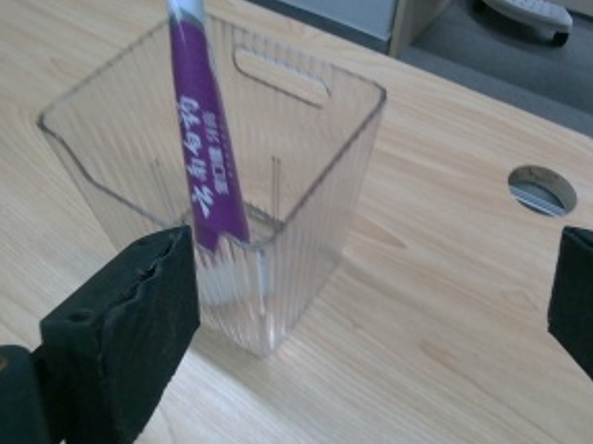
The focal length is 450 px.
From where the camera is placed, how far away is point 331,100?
199 millimetres

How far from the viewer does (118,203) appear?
0.179 metres

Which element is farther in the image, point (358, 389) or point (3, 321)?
point (3, 321)

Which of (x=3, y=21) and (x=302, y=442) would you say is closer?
(x=302, y=442)

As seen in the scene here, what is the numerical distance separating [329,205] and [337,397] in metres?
0.097

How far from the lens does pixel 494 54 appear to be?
1.484 meters

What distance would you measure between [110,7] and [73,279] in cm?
30.1

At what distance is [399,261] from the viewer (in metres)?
0.267

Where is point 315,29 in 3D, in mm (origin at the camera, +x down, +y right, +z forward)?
(-185, 19, 431)

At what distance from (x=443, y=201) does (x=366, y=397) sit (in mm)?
144

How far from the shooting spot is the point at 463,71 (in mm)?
1414

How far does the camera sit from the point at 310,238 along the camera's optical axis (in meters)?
0.189

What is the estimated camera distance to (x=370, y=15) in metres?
1.351

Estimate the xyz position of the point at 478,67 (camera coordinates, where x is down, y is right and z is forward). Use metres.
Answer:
(-0.513, 0.603, 1.433)

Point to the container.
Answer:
(313, 180)

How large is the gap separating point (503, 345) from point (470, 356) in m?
0.020

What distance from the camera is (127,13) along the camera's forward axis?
1.420ft

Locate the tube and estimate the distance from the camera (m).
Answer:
(205,129), 0.196 m

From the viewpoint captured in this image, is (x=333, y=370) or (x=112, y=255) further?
(x=112, y=255)
